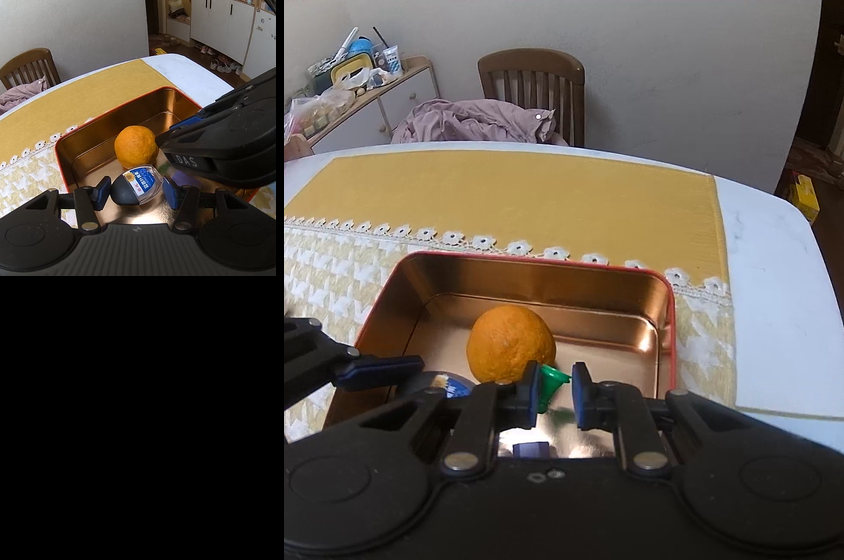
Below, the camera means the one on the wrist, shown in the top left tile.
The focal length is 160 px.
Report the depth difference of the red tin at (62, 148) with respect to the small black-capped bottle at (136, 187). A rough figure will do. approx. 4 cm
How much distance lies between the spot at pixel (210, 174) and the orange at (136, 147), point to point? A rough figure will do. approx. 11 cm
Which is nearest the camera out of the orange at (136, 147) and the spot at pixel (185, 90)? the orange at (136, 147)
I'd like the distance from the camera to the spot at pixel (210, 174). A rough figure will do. approx. 7 cm
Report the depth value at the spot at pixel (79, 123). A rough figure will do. approx. 28 cm
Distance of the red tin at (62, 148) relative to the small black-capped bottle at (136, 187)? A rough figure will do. approx. 11 cm
